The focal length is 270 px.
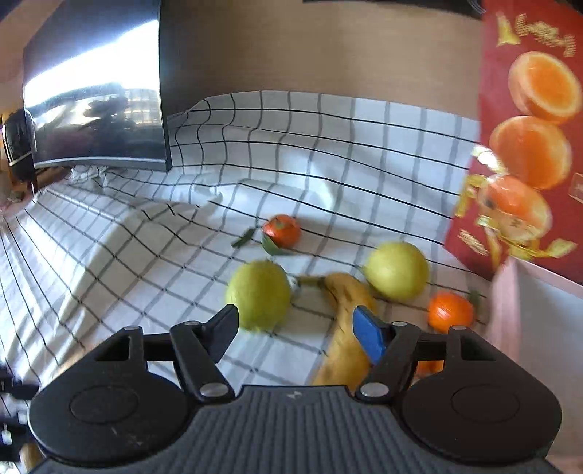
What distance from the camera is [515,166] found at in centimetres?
19.6

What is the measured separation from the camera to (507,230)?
226 millimetres

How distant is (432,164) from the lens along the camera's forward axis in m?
0.318

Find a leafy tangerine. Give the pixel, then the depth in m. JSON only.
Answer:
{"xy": [282, 230], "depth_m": 0.312}

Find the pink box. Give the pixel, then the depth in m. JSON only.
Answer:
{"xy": [507, 310], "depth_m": 0.186}

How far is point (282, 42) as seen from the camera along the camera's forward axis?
0.298 meters

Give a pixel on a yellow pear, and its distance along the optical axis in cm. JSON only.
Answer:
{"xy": [397, 272], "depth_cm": 23.0}

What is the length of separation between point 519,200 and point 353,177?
0.666 ft

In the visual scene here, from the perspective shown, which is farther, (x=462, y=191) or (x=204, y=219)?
(x=204, y=219)

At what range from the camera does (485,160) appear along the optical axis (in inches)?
8.90

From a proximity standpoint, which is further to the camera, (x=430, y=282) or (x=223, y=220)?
(x=223, y=220)

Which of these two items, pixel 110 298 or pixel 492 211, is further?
pixel 110 298

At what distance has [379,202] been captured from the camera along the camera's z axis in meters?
0.324

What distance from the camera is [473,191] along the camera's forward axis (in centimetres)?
25.3

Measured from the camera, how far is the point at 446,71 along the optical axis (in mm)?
241

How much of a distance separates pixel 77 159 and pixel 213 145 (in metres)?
0.338

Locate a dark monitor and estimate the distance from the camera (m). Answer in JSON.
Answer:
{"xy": [95, 95], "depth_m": 0.307}

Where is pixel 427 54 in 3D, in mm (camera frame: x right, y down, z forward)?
(159, -232, 238)

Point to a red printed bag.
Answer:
(528, 146)

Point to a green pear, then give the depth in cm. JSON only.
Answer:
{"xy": [259, 294], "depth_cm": 21.4}

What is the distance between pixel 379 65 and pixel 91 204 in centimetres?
47.3

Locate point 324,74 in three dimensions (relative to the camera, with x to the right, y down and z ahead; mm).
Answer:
(38, -228, 310)

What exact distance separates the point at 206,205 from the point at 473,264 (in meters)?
0.366
